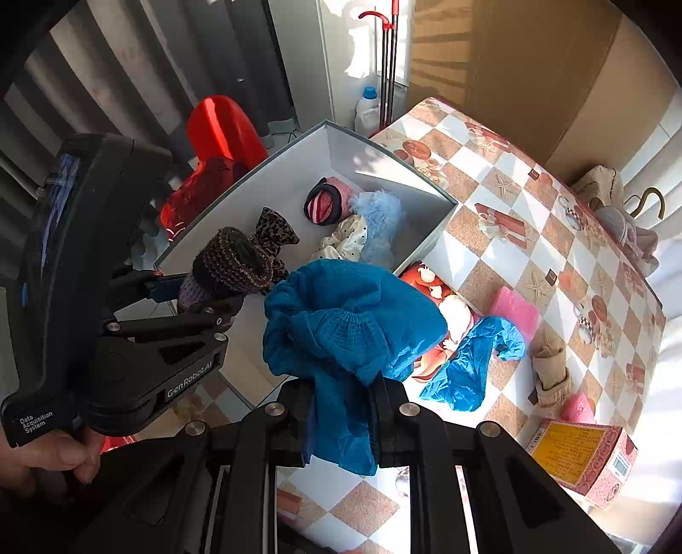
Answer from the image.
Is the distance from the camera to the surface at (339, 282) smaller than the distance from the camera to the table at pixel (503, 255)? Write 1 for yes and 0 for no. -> 1
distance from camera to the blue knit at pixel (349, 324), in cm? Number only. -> 9.9
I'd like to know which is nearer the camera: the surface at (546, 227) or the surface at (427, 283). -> surface at (427, 283)
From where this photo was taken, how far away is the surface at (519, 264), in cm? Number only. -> 32.1
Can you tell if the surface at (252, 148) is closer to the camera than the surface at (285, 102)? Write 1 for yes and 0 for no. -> 1
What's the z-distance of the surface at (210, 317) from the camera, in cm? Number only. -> 13.8
